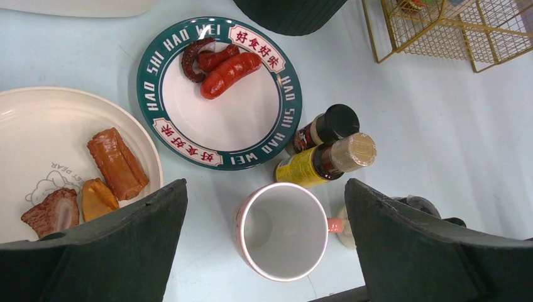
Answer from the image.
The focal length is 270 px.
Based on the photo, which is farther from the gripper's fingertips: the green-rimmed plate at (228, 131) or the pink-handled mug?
the green-rimmed plate
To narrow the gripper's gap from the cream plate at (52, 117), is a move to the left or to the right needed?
left
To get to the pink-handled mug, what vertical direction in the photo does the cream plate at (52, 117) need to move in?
down
